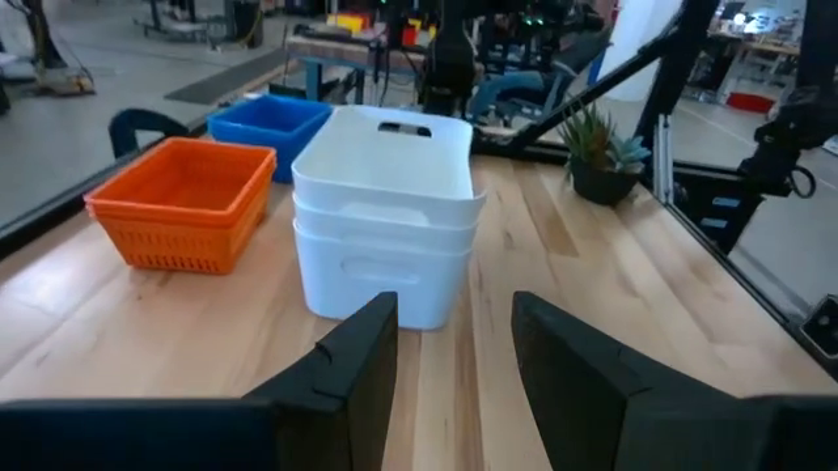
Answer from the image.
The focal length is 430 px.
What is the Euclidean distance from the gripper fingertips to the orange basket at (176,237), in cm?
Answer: 32.5 cm
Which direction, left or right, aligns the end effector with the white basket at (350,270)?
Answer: Left
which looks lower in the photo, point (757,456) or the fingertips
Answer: Point (757,456)
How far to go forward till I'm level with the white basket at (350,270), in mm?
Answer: 195 mm
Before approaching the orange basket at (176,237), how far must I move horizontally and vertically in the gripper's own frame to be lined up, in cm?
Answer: Left: 21.6 cm, down: 6.3 cm
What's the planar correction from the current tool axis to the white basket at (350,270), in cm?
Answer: Left: 6.5 cm, down: 7.5 cm
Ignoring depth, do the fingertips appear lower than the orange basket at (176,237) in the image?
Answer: Yes
